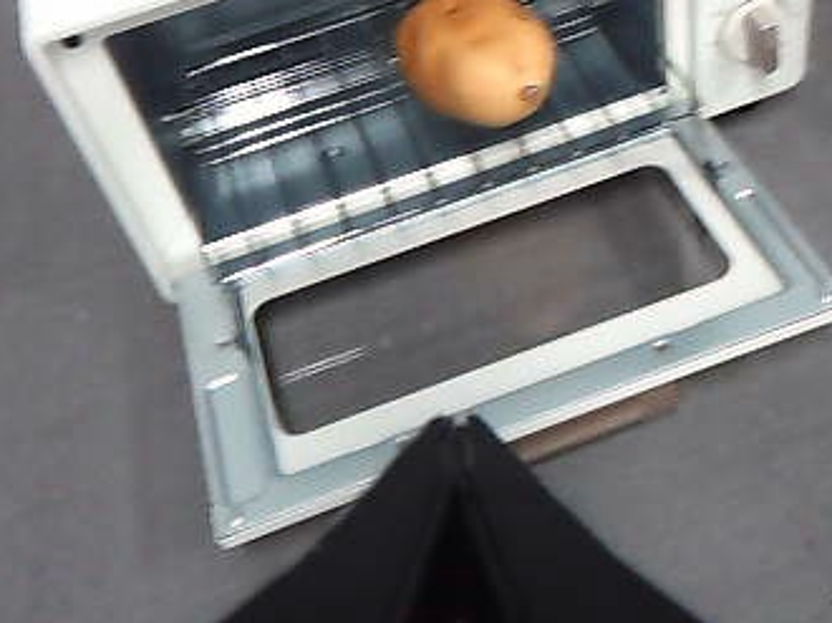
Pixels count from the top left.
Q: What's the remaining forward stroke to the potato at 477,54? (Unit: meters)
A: ~0.425 meters
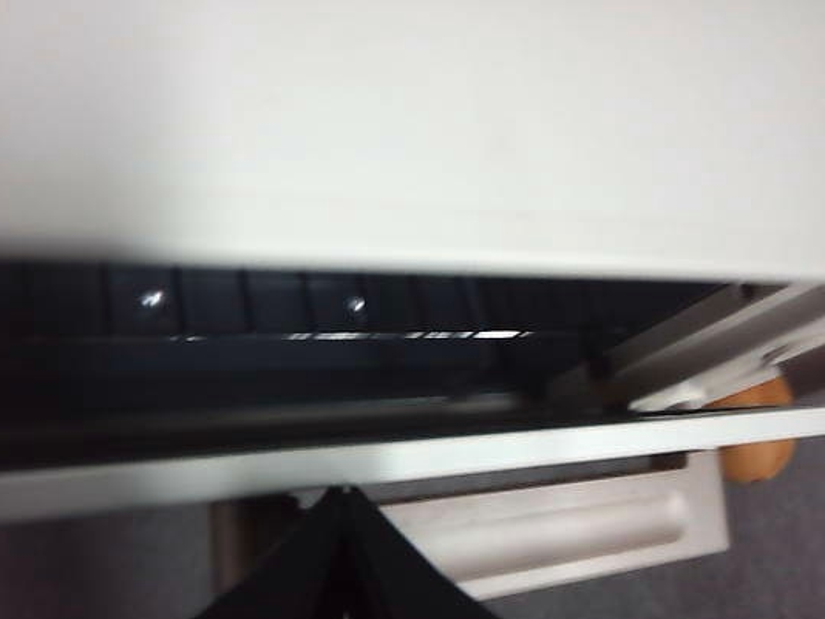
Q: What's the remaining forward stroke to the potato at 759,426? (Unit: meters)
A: ~0.086 meters
